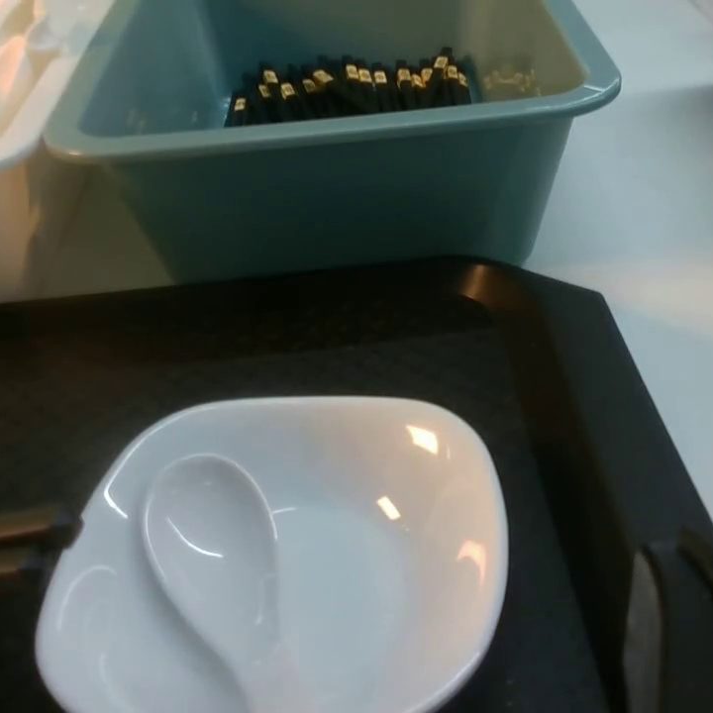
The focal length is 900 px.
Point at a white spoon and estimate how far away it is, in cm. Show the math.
Location: (209, 533)
Opposite edges: (170, 600), (276, 578)
Size in the image = sqrt((276 - 170)^2 + (600 - 578)^2) = 108 px
Physical size: about 3.1 cm
Distance = focal length * physical size / size in the image = 900 * 3.1 / 108 = 25.8 cm
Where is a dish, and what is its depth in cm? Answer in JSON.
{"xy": [367, 466], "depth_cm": 28.8}
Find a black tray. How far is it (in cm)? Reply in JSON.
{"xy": [469, 335], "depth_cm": 37.0}
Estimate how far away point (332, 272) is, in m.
0.40
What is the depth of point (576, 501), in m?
0.28
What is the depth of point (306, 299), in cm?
39.5
